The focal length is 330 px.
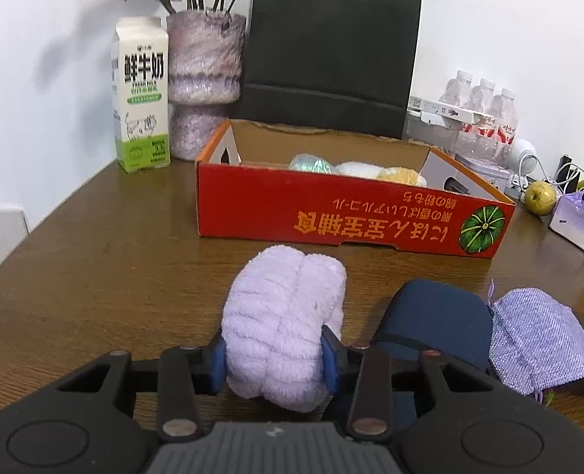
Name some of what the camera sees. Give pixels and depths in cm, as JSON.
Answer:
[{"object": "wooden table", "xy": [104, 276], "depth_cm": 22.5}, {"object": "purple woven bag", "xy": [538, 342], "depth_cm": 16.0}, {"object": "red cardboard box", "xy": [321, 220], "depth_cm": 28.7}, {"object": "navy pouch", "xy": [438, 316], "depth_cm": 17.7}, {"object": "lilac fluffy towel roll", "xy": [282, 333], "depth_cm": 12.3}]

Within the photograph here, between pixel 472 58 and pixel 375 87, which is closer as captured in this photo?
pixel 375 87

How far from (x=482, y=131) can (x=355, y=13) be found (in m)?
0.343

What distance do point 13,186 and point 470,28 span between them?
1093 millimetres

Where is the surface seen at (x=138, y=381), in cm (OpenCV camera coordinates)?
(-4.8, 4.5, 8.7)

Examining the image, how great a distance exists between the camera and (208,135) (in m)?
0.475

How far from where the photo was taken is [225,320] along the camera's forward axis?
128 millimetres

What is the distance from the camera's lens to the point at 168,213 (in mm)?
328

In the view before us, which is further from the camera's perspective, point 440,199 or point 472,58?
point 472,58

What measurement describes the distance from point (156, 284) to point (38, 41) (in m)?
0.650

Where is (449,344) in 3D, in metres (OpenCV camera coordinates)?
(0.088, 0.058, 0.157)

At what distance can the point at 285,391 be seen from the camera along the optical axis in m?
0.115

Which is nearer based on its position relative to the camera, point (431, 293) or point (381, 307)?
point (431, 293)

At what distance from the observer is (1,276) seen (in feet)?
0.649

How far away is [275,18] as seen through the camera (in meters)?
0.396

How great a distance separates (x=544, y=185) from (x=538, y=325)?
0.480 metres

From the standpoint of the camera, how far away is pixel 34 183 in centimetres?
58.0

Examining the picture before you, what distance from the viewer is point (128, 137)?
1.324 feet
